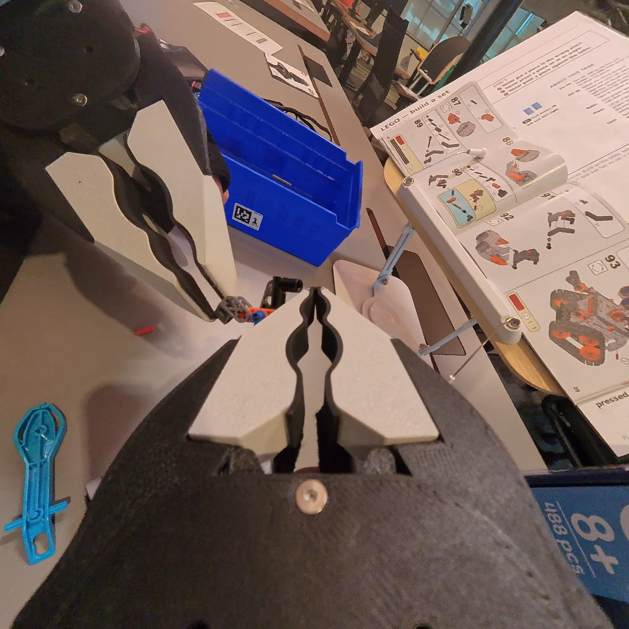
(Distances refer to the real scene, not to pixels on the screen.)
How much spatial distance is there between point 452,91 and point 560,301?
12.05 inches

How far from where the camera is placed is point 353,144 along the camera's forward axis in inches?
32.98

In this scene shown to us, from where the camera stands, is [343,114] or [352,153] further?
[343,114]

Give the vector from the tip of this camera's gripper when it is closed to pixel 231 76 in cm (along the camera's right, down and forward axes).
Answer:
(-22.3, -62.0, 55.2)

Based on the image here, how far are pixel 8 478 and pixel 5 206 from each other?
0.242 m

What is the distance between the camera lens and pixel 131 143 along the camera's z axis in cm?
12.4

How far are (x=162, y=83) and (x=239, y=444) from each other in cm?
16.2

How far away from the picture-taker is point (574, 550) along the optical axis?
18.3 centimetres

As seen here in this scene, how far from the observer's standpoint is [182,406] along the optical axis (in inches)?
2.78

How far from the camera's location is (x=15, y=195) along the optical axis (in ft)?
0.838

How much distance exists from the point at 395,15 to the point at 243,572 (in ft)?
9.582

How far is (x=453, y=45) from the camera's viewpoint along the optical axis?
7.510ft

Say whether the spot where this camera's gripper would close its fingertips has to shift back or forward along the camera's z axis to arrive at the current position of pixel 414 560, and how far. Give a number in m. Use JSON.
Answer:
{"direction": "back", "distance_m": 0.110}

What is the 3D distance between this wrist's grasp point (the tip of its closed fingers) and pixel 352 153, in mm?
806

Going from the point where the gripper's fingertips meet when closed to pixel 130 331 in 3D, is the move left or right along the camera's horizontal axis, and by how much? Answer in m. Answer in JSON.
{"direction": "left", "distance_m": 0.182}

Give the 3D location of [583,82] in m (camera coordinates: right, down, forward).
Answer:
(0.304, -0.262, 0.298)

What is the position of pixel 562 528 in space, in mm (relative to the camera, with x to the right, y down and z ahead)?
(178, 153, 189)

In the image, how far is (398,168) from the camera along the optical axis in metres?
0.342

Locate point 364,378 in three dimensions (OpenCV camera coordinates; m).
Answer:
(0.015, 0.019, 0.079)

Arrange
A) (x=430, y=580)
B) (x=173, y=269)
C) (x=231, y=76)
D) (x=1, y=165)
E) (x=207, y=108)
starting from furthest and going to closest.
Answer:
(x=231, y=76), (x=207, y=108), (x=1, y=165), (x=173, y=269), (x=430, y=580)

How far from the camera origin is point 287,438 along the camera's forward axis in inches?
2.86

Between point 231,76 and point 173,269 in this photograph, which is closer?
point 173,269

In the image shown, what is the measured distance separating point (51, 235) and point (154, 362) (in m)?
0.175

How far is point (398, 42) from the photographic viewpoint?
1.890m

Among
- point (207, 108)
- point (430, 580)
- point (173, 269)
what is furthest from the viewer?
point (207, 108)

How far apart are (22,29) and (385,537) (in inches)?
9.07
